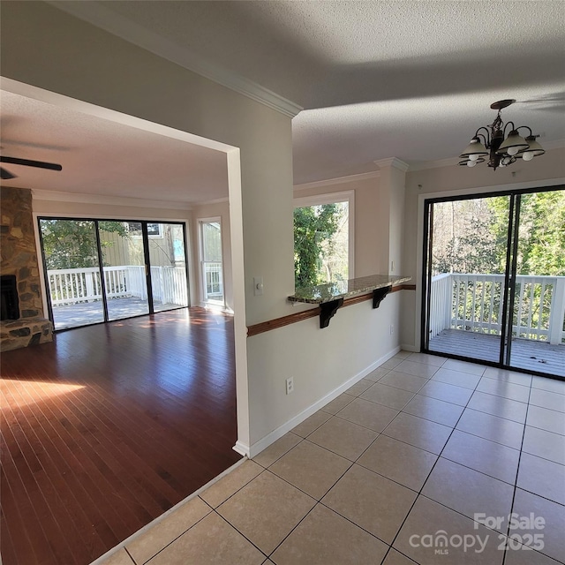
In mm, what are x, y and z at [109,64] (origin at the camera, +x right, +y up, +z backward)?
(-755, 955, -1362)

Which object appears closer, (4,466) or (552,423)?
(4,466)

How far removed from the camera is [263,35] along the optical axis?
1463mm

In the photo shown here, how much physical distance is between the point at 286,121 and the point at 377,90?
64 centimetres

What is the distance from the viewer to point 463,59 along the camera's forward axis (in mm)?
1684

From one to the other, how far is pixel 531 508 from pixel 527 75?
2.48 meters

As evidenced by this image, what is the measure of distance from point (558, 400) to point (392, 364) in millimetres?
1519

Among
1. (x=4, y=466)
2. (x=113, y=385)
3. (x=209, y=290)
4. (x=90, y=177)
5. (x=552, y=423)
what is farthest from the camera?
(x=209, y=290)

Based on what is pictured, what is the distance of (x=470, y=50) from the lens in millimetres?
1605

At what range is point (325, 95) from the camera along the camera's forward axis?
6.75ft

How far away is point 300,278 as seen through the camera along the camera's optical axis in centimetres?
573

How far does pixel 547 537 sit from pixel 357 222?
3.68 meters

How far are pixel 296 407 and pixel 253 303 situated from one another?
40.4 inches

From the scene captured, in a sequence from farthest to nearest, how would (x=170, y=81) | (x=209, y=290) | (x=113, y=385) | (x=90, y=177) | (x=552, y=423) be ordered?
(x=209, y=290), (x=90, y=177), (x=113, y=385), (x=552, y=423), (x=170, y=81)

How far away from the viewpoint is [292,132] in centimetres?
269

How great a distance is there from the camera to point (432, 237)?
397cm

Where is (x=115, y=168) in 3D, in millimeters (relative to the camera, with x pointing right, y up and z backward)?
(-2023, 1382, -3768)

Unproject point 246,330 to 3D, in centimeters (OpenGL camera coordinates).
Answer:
(-24, -32, -209)

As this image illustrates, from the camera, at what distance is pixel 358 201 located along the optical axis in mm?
4508

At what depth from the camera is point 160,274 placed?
7.14m

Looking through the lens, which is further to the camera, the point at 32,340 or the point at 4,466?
the point at 32,340

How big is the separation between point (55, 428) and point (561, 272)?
512 cm

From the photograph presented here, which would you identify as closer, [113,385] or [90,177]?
[113,385]
